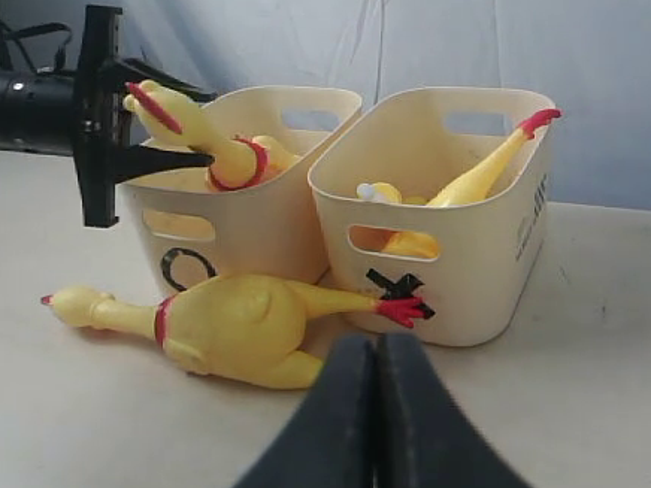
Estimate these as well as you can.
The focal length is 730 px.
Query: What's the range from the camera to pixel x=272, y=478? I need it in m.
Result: 0.079 m
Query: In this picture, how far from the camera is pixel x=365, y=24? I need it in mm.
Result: 980 mm
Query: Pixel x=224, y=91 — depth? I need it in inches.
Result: 46.9 in
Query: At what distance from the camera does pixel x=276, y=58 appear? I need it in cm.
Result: 110.6 cm
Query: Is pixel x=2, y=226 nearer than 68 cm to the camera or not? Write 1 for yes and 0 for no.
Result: 0
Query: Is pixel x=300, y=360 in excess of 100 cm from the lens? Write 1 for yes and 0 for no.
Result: 0
